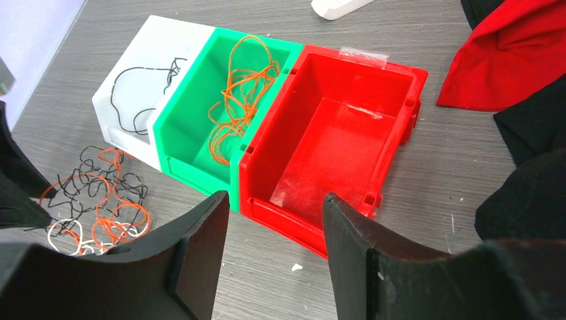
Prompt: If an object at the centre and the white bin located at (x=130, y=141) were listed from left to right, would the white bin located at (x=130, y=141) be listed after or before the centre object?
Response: before

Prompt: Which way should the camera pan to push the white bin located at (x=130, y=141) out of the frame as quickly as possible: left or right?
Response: right

